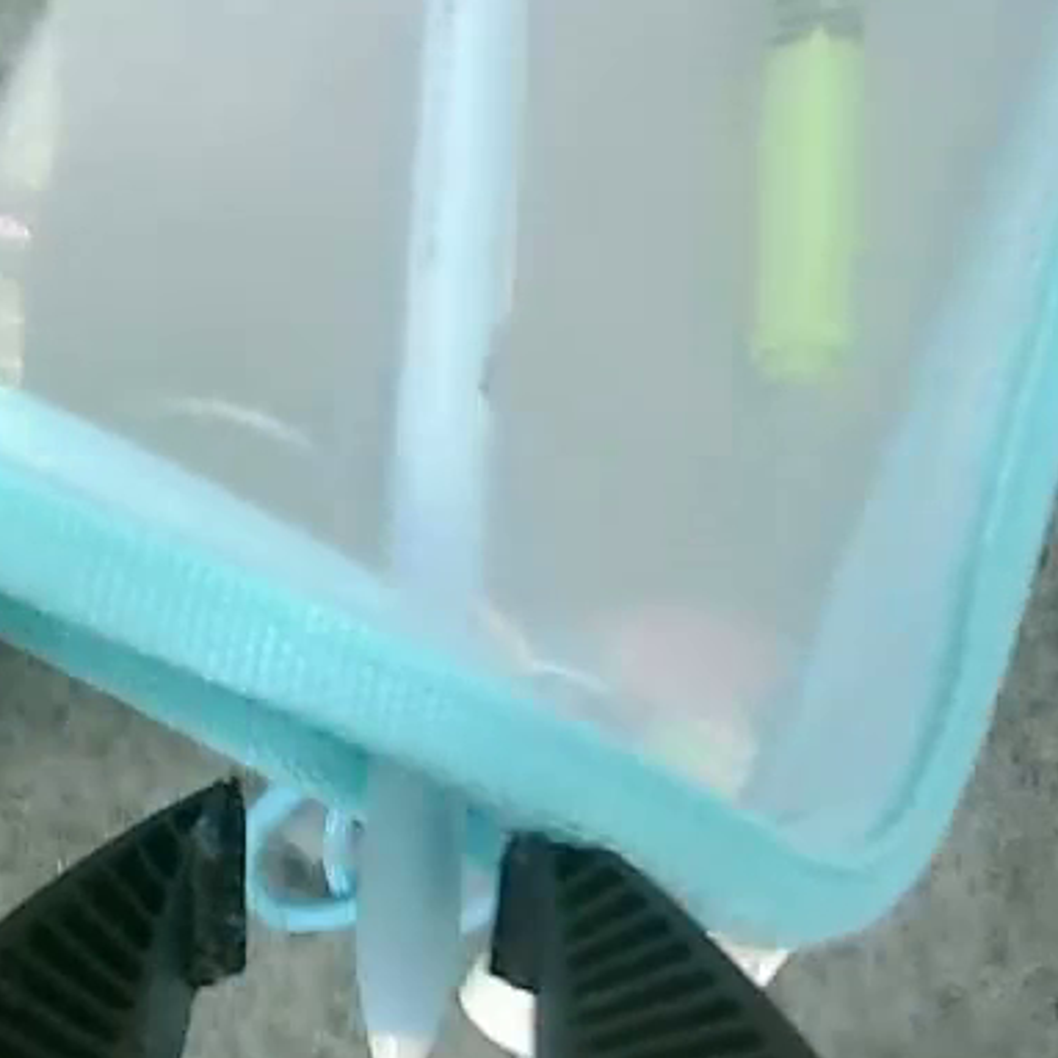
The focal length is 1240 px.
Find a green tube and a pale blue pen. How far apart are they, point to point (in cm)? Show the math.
Green tube: at (810, 150), depth ~ 19.1 cm
Pale blue pen: at (473, 51), depth ~ 18.2 cm
Offset in the image plane ~ 5.3 cm
Depth offset = 19.1 - 18.2 = 0.9 cm
Distance = sqrt(offset in the image plane**2 + depth offset**2) = sqrt(5.3**2 + 0.9**2) = 5.4 cm
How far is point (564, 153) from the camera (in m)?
0.18
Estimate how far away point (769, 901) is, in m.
0.13
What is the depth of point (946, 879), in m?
0.24
